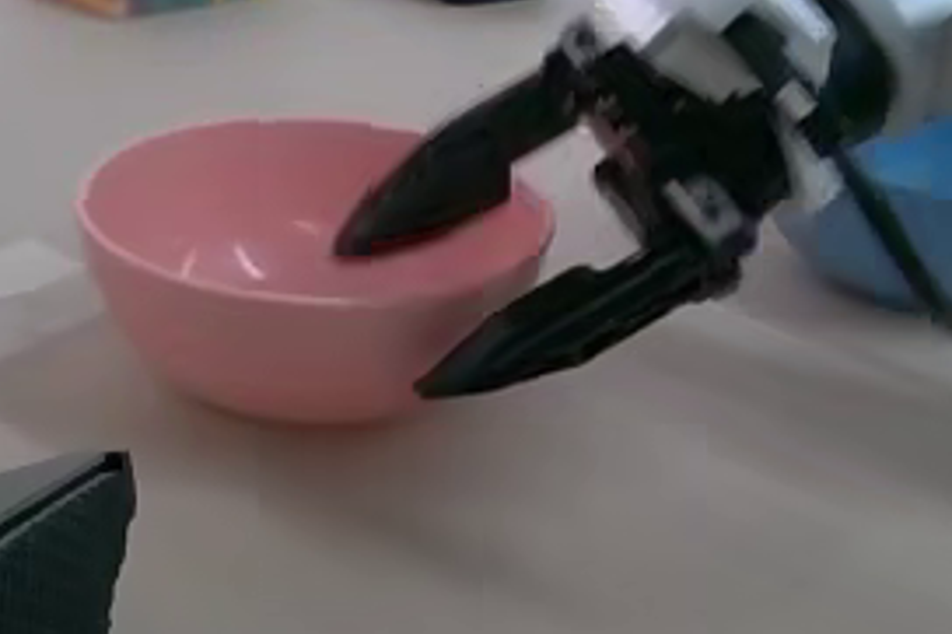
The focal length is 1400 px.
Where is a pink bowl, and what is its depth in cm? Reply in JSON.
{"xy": [215, 218], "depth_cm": 42.7}
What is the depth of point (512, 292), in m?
0.357
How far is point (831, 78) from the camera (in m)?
0.340
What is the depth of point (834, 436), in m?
0.399
